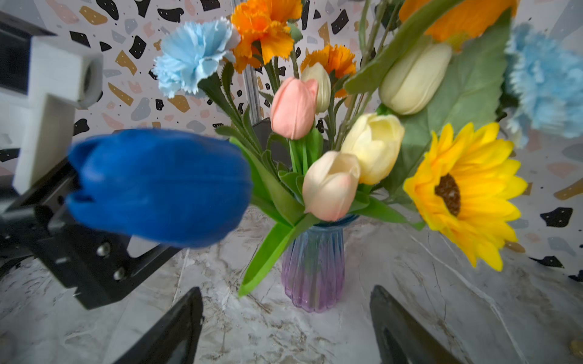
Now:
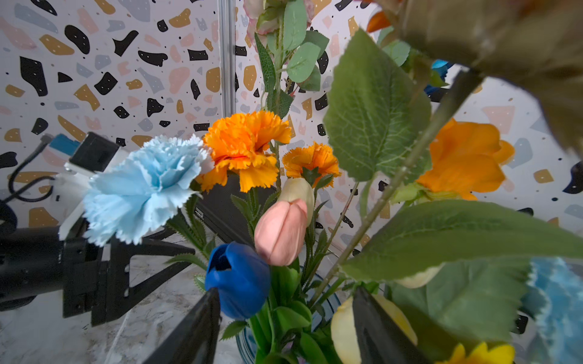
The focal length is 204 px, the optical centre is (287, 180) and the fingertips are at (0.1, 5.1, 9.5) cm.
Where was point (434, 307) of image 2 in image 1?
[434, 124]
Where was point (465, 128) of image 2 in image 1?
out of view
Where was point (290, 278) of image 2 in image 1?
[312, 144]
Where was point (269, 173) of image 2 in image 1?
[285, 44]
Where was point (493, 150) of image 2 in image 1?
out of view
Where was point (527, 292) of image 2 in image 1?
[508, 63]
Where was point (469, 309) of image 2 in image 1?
[463, 110]
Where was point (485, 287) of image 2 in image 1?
[475, 83]
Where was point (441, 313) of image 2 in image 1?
[440, 126]
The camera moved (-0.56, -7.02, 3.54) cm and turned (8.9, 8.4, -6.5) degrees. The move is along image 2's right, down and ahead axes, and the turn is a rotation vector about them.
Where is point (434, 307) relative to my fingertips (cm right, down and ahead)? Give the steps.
Match in image 1: (434, 124)
Lens distortion: small, but non-square pixels can throw off triangulation
Depth by eye ~ 11.5 cm
Right of the camera ~ 8.3 cm
Down from the camera ~ 6.7 cm
Offset = (right, down, depth) - fingertips = (8.3, 6.7, 11.5) - (0.1, 5.1, 9.5) = (8.2, 1.6, 2.0) cm
If I closed now, would that point be between the fingertips? no
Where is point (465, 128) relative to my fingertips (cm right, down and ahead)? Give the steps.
Match in image 1: out of view, so can't triangulate
Depth by eye ~ 13.2 cm
Right of the camera ~ 11.6 cm
Down from the camera ~ -3.1 cm
Offset = (right, down, depth) - fingertips = (11.6, -3.1, 13.2) - (0.1, 5.1, 9.5) = (11.5, -8.2, 3.7) cm
If I closed now, would that point be between the fingertips? no
